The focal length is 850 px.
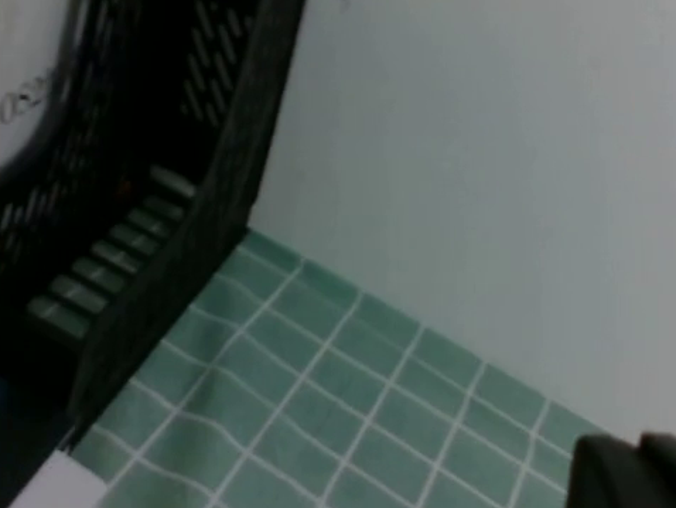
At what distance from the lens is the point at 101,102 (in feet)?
1.590

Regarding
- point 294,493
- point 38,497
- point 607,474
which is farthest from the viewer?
point 294,493

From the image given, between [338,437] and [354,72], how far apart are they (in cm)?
22.1

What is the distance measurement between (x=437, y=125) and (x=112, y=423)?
0.846 ft

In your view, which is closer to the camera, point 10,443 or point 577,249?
point 10,443

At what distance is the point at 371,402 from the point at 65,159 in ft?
0.769

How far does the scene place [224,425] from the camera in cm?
47.3

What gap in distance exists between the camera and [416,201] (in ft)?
1.827

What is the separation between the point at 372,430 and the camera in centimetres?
51.6

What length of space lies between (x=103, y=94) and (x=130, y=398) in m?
0.174

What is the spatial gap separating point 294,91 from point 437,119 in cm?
9.5

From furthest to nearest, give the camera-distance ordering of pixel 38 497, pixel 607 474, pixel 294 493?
pixel 294 493, pixel 38 497, pixel 607 474

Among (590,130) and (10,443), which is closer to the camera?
(10,443)

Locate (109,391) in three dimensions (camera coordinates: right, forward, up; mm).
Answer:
(-119, 440, -72)

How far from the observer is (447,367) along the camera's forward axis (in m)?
0.585

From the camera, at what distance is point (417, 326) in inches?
23.84

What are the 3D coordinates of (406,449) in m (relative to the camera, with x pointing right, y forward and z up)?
(0.041, 0.516, -0.117)

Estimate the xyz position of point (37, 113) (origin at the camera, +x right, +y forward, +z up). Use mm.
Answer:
(-157, 442, 74)

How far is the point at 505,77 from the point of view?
0.492 m

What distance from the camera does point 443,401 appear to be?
1.834ft

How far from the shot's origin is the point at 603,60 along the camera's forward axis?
467mm

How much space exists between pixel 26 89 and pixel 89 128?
0.205ft

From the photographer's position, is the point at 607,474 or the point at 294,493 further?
the point at 294,493
